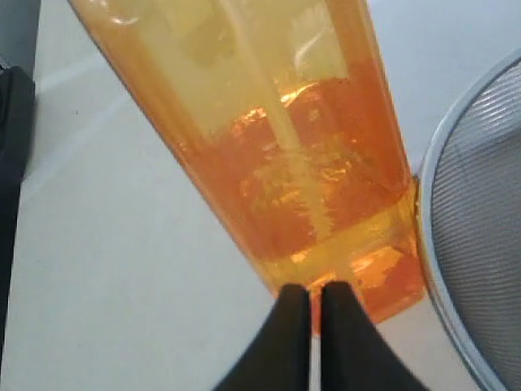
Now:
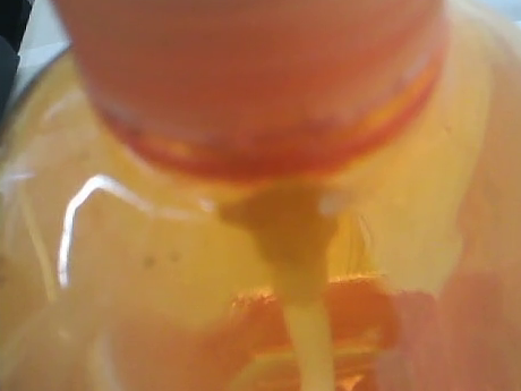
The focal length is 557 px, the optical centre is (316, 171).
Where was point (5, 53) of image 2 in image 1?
[22, 77]
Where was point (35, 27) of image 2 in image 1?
[40, 62]
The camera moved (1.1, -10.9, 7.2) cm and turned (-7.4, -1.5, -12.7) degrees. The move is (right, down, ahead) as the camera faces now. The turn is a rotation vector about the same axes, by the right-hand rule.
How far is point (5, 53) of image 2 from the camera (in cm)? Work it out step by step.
In image 1: (22, 77)
Lens distortion: small
Without the rotation = (22, 77) rotated by (7.4, 1.5, 12.7) degrees = (66, -60)
Shift in y = -60 − 53 = -113 px
Pixels from centre = -60 − 171 = -231 px
Depth = (focal length × move down − pixels from centre × move ahead) ÷ shift = (557 × (-10.9) − (-231) × 7.2) ÷ (-113) = (-6071.3 − (-1663.2)) ÷ (-113) = -4408.1 ÷ (-113) = 39.0 cm
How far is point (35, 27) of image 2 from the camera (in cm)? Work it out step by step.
In image 1: (40, 62)
Lens distortion: small
Without the rotation = (40, 62) rotated by (7.4, 1.5, 12.7) degrees = (86, -72)
Shift in y = -72 − 27 = -99 px
Pixels from centre = -72 − 171 = -243 px
Depth = (focal length × move down − pixels from centre × move ahead) ÷ shift = (557 × (-10.9) − (-243) × 7.2) ÷ (-99) = (-6071.3 − (-1749.6)) ÷ (-99) = -4321.7 ÷ (-99) = 43.7 cm
